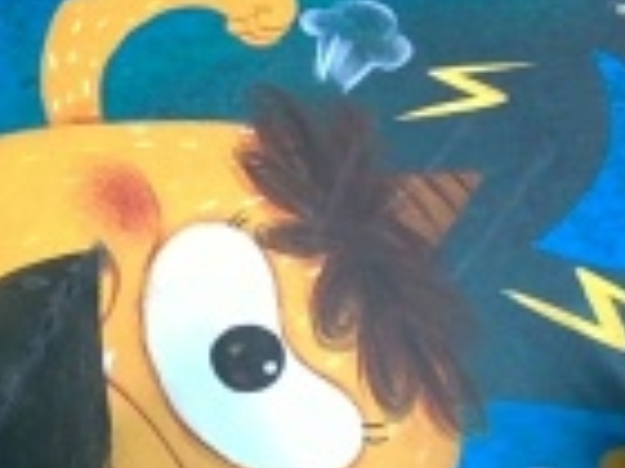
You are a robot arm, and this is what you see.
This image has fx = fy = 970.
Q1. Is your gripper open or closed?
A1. I can't tell, because my gripper isn't clearly visible in this photo.

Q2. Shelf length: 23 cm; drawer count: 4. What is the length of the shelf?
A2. The shelf is 23 cm long.

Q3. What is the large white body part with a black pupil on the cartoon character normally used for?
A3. Seeing

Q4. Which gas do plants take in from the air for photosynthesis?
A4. Carbon dioxide

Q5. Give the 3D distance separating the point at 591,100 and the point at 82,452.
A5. 8.5 centimetres

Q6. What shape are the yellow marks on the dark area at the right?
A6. Zigzag lightning bolts

